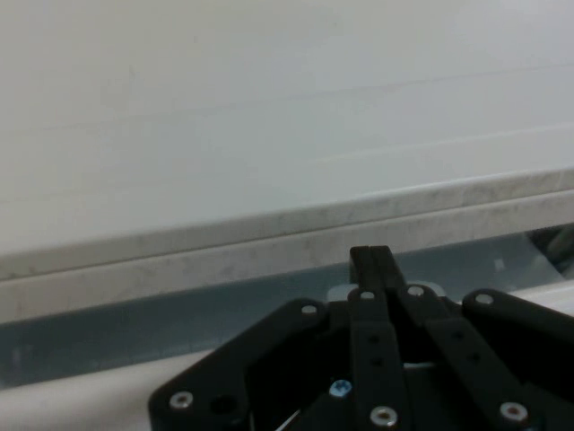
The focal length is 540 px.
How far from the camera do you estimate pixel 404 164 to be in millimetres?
211

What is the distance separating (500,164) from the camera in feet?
0.699

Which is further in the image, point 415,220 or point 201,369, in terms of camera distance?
point 415,220

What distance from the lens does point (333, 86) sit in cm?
24.5

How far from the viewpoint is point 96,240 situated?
18.1cm

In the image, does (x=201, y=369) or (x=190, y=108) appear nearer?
(x=201, y=369)

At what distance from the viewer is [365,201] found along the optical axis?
0.199m

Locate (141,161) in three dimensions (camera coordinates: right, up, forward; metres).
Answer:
(-0.055, 0.020, 0.206)

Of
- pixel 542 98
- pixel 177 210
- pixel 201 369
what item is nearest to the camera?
pixel 201 369

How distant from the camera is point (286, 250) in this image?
204mm

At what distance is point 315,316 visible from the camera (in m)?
0.137

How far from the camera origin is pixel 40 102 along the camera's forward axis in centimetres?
22.5

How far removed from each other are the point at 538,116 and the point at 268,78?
0.390 ft

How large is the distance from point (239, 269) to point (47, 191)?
0.073 m

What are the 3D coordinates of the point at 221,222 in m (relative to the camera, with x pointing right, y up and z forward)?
(-0.023, -0.003, 0.189)

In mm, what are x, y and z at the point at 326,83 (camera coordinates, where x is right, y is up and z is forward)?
(17, 59, 245)

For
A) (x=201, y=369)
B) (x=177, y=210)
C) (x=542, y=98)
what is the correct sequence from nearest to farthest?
(x=201, y=369), (x=177, y=210), (x=542, y=98)

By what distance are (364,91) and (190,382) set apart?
168 mm

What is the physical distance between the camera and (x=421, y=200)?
0.206m

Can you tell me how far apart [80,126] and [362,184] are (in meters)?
0.114

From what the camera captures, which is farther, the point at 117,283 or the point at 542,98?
the point at 542,98

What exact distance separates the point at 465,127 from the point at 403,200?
5.1 cm

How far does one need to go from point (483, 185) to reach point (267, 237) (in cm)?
8.6
